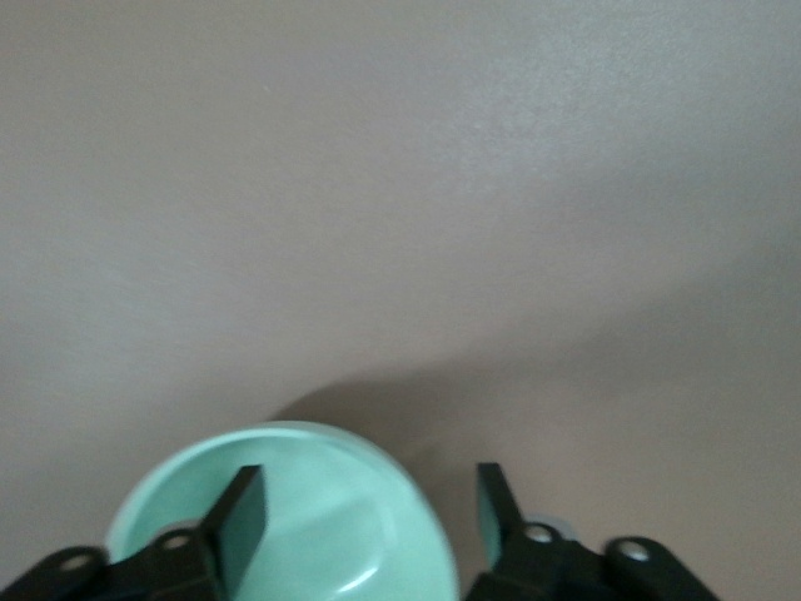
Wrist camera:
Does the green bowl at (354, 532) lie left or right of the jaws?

left

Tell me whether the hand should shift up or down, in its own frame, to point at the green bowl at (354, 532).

down

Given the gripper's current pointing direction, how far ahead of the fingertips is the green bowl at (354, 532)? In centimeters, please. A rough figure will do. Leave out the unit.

4

